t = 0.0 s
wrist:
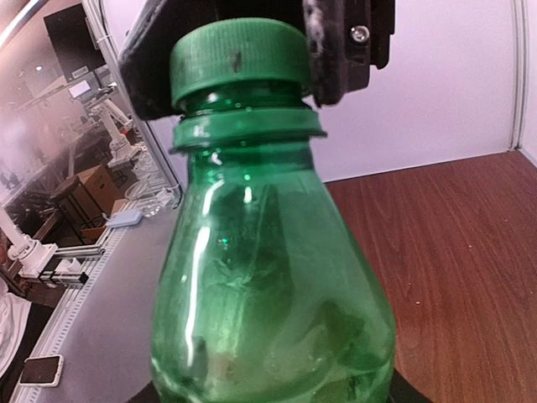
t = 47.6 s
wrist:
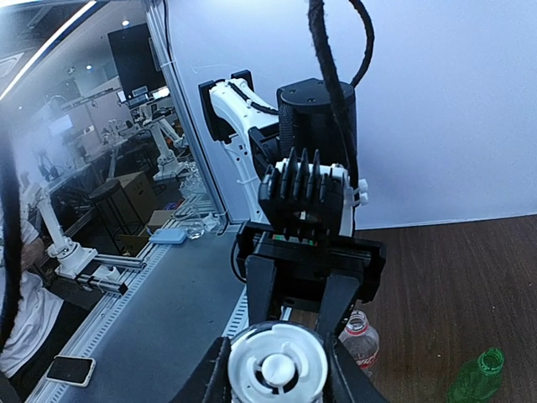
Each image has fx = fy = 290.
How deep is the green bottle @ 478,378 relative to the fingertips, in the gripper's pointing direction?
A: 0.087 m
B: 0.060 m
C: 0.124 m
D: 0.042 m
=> B
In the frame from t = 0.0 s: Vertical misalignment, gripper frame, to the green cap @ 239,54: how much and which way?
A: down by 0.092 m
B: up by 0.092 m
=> B
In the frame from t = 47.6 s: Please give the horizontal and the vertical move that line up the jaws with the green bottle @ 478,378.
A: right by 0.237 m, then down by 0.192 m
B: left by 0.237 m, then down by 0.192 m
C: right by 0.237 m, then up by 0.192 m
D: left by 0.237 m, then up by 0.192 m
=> A
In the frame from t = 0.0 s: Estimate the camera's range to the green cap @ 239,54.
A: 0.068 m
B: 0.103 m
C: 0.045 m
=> C
